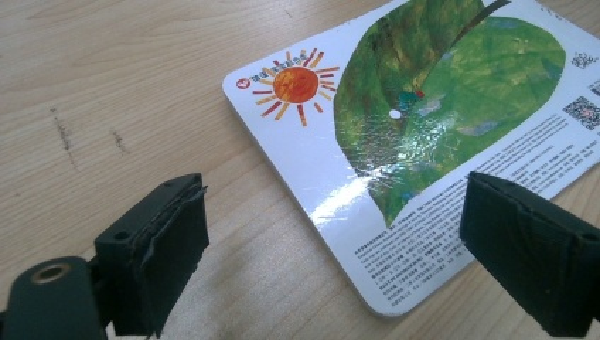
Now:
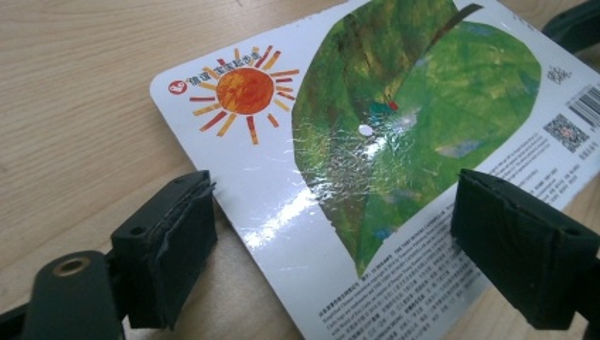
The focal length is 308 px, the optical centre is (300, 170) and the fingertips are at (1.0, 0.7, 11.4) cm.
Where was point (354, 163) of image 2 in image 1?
[385, 140]
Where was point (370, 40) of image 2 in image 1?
[400, 39]
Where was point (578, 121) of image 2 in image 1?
[598, 101]
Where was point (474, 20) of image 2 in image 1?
[500, 15]
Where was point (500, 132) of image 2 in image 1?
[518, 113]
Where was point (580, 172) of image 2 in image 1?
[597, 147]
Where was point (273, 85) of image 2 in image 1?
[318, 80]
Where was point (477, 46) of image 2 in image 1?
[502, 38]
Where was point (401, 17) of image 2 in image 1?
[429, 17]
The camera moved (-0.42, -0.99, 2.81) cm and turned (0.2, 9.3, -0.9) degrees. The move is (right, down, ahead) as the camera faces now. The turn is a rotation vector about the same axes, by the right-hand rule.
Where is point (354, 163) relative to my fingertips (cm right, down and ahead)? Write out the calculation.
Match in image 1: (385, 140)
Lens distortion: small
With the camera's turn undone = (385, 140) rotated by (-0.2, -9.3, 0.9) degrees = (333, 143)
Disparity in x = 333 - 354 = -21 px
Pixels from centre = 333 - 300 = 33 px
Depth = (focal length * move right - pixels from centre * move ahead) / disparity = (308 * (-0.42) - 33 * 2.81) / (-21) = (-129.36 - 92.73) / (-21) = -222.09 / (-21) = 10.6 cm
Right of the camera = (x - centre x) * depth / focal length = (354 - 300) * 10.6 / 308 = 1.9 cm
Down from the camera = (y - centre y) * depth / focal length = (163 - 170) * 10.6 / 308 = -0.2 cm
From the fingertips = (right, down, depth) - fingertips = (1.9, -0.2, 10.6) - (1.0, 0.7, 11.4) = (0.9, -0.9, -0.8) cm
Between the fingers? maybe
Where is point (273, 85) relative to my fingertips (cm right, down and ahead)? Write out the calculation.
Match in image 1: (318, 80)
Lens distortion: small
With the camera's turn undone = (318, 80) rotated by (-0.2, -9.3, 0.9) degrees = (269, 81)
Disparity in x = 269 - 273 = -4 px, too small to triangulate
Depth: about 12.0 cm
Right of the camera = (x - centre x) * depth / focal length = (273 - 300) * 12.0 / 308 = -1.1 cm
Down from the camera = (y - centre y) * depth / focal length = (85 - 170) * 12.0 / 308 = -3.3 cm
From the fingertips = (right, down, depth) - fingertips = (-1.1, -3.3, 12.0) - (1.0, 0.7, 11.4) = (-2.1, -4.0, 0.6) cm
Between the fingers? no
